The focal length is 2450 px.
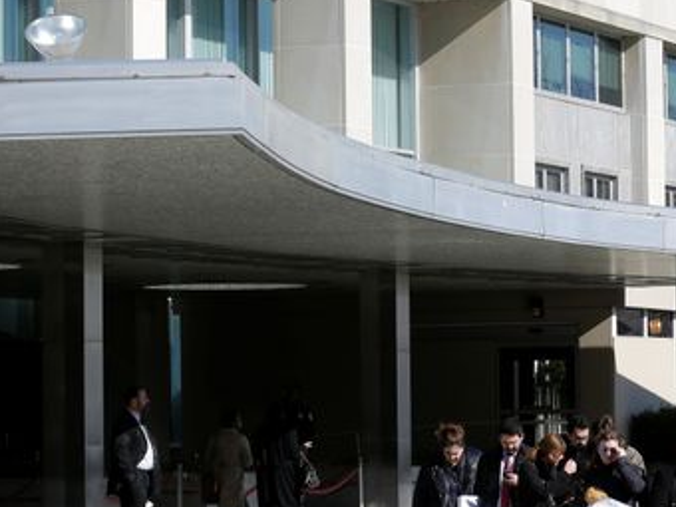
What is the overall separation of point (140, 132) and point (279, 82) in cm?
2027

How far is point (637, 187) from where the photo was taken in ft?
156

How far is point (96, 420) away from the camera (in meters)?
25.8

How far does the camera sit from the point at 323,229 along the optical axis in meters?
26.1

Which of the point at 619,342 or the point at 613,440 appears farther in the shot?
the point at 619,342

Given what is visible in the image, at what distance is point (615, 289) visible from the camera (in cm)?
4303

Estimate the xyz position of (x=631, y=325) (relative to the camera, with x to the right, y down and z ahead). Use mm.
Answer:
(5453, 1331, 45810)

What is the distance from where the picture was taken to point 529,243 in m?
29.9

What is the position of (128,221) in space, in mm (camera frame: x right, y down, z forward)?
(-2090, -317, 24343)

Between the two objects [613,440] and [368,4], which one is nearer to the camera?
[613,440]

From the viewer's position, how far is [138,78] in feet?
56.5

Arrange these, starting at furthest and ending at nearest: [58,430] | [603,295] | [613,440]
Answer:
1. [603,295]
2. [58,430]
3. [613,440]

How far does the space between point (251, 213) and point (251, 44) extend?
1355 centimetres

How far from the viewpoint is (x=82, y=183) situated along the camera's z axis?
20430 millimetres

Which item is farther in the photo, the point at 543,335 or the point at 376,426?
the point at 543,335

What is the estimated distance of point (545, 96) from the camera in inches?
1742

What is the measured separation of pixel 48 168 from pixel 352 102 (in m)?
18.4

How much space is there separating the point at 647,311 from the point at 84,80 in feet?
100

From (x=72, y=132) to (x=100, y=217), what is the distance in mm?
6527

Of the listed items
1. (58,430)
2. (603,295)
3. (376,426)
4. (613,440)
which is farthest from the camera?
(603,295)

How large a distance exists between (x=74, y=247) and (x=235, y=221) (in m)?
2.15

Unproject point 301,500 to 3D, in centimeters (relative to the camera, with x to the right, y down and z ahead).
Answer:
(-43, 288, 2859)

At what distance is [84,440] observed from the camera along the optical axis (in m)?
25.7
